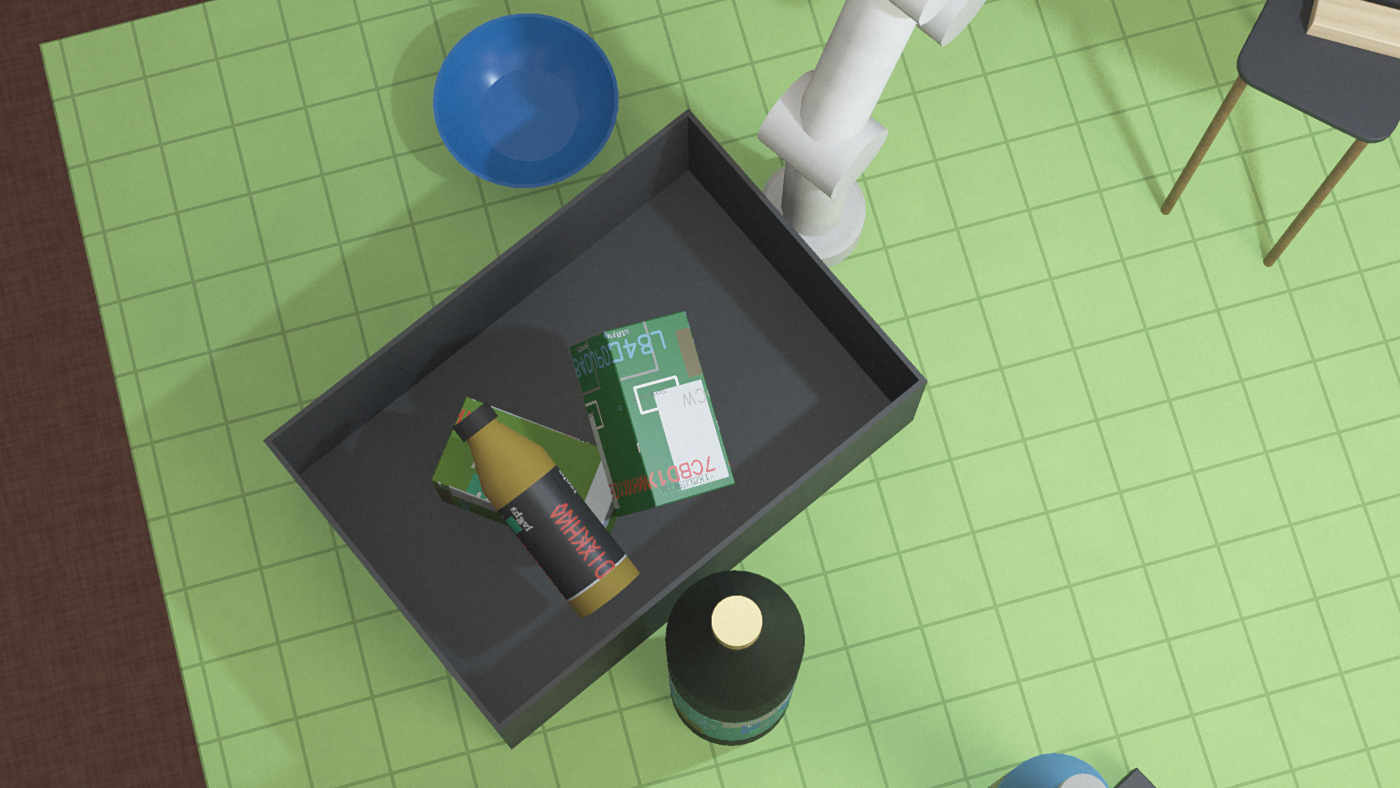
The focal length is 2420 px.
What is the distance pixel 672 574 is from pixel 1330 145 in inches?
23.60

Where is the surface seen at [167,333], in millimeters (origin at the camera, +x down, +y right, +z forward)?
(-45, -398, 1809)

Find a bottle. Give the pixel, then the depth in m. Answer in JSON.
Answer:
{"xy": [733, 656], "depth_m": 1.468}

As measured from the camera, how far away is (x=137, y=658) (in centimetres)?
247.6

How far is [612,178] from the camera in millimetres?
1720

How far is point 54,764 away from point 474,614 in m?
0.877

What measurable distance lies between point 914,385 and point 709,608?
27.7 cm

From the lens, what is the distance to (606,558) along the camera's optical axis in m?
1.649

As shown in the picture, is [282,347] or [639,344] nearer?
[639,344]

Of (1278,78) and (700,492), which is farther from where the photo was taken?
(700,492)

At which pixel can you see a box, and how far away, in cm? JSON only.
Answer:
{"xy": [651, 413], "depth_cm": 164.0}

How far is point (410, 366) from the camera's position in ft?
5.744

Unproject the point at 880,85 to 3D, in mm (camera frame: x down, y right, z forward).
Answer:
(-200, 117, 1566)

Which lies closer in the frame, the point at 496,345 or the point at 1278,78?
the point at 1278,78

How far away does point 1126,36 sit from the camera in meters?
1.865

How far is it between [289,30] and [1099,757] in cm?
82.0

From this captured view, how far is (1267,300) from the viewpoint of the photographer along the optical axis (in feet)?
5.953

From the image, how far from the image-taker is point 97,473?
8.275 feet

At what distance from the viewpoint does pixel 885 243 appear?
1825 millimetres
